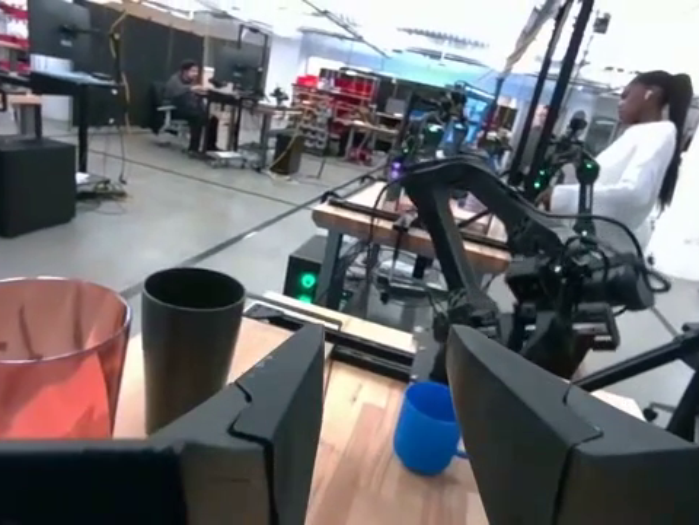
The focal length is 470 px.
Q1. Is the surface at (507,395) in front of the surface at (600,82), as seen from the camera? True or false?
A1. True

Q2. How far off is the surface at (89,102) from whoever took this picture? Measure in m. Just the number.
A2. 4.01

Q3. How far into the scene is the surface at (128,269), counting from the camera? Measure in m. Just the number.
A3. 2.90

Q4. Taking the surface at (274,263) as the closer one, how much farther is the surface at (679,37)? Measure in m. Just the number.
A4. 0.84

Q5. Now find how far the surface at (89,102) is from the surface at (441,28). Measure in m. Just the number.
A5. 3.59

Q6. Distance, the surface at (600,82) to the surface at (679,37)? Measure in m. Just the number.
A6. 0.70

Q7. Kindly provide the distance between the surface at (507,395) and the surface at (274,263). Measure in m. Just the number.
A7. 3.39

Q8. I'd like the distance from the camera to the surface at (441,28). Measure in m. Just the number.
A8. 5.08

